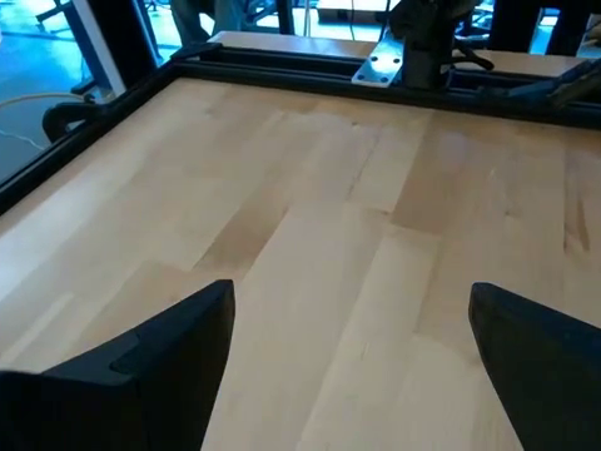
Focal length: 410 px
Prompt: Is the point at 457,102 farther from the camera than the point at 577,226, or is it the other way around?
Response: The point at 457,102

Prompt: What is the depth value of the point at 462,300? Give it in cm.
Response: 29.9 cm

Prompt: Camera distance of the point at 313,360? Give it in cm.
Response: 27.8 cm

